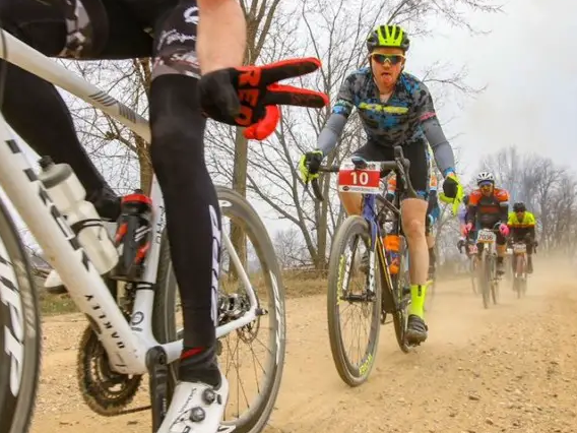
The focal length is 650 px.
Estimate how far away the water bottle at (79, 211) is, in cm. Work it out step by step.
Edge pixels: (43, 160), (114, 268)
True span ~ 33.9 cm
Apparent span = sqrt((114 - 43)**2 + (268 - 160)**2) = 129 px
Distance = focal length * true span / apparent span = 650 * 33.9 / 129 = 170.8 cm
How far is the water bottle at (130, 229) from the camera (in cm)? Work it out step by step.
Edge pixels: (137, 190), (128, 280)
True span ~ 27.6 cm
Apparent span = sqrt((137 - 128)**2 + (280 - 190)**2) = 90 px
Distance = focal length * true span / apparent span = 650 * 27.6 / 90 = 199.3 cm
